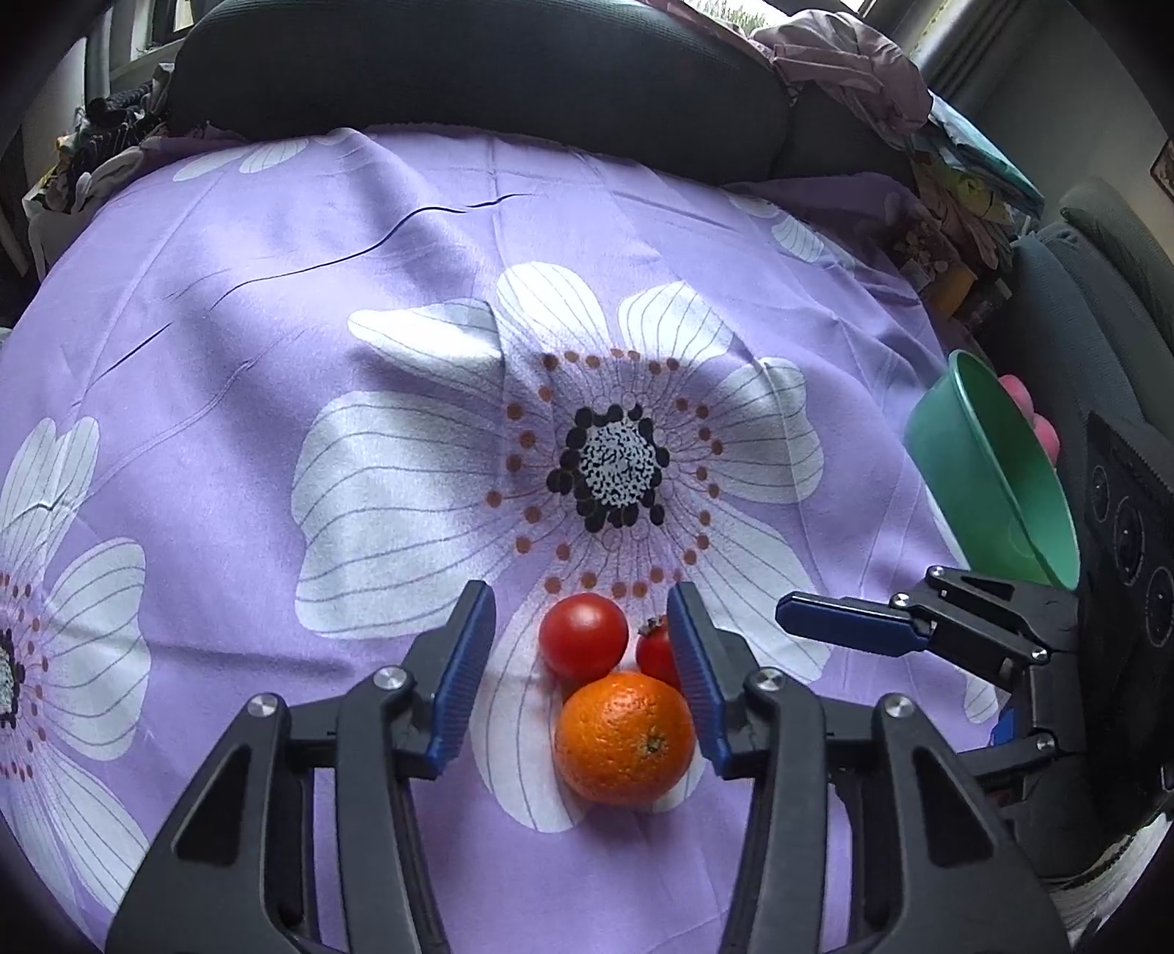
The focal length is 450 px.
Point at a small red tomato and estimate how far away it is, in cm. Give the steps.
Position in the image: (585, 627)
Edge pixels: (538, 637), (628, 637)
Apparent size = 628 - 538 = 90 px
Actual size ≈ 2.8 cm
Depth = focal length · actual size / apparent size = 450 · 2.8 / 90 = 14.0 cm
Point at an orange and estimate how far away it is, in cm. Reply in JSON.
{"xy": [625, 730], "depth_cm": 10.6}
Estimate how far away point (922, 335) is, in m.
0.41
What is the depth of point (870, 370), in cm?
30.0
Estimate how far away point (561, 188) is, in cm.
29.5
